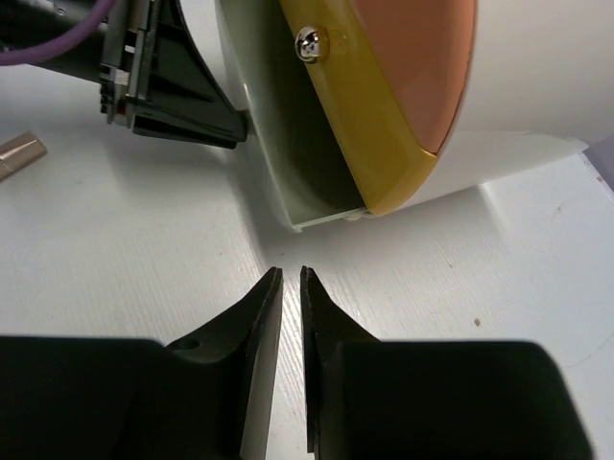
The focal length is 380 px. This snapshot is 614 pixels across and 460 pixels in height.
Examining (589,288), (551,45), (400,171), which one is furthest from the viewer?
(589,288)

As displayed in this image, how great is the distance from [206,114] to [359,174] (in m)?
0.12

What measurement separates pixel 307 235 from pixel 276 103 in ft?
0.40

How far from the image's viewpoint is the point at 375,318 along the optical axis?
32.7 centimetres

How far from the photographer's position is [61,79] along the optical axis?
1.165 ft

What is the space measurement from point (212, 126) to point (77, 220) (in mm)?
147

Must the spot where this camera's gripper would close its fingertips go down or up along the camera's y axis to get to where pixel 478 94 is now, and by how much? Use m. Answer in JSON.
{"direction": "up", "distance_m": 0.075}

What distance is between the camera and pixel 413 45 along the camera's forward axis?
0.535 ft

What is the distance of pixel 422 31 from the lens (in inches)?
6.13

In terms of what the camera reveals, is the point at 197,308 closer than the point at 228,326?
No

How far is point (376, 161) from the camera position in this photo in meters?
0.22

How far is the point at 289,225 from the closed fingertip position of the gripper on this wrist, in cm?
10.6

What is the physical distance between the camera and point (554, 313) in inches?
13.92

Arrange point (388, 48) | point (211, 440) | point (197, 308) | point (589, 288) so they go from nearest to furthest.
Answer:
1. point (211, 440)
2. point (388, 48)
3. point (197, 308)
4. point (589, 288)

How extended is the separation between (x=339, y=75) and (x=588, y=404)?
0.34m

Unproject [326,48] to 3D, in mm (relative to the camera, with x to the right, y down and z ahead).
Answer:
(12, -117, 232)

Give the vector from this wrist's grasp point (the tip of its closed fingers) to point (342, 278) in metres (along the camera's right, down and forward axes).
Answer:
(0.037, 0.021, 0.184)

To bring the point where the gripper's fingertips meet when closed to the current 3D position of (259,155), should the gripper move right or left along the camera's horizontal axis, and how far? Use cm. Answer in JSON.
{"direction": "left", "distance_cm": 2.9}

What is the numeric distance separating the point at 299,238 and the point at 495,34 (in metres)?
0.23

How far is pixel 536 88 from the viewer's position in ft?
0.55

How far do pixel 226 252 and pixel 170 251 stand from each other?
0.156 feet

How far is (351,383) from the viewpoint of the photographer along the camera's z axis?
34 mm

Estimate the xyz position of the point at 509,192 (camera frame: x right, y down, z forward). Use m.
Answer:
(0.212, -0.046, 0.390)

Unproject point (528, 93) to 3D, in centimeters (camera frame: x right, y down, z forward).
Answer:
(10.0, -6.4, 16.8)

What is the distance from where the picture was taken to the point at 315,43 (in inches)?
9.12

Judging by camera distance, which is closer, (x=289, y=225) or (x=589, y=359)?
(x=289, y=225)
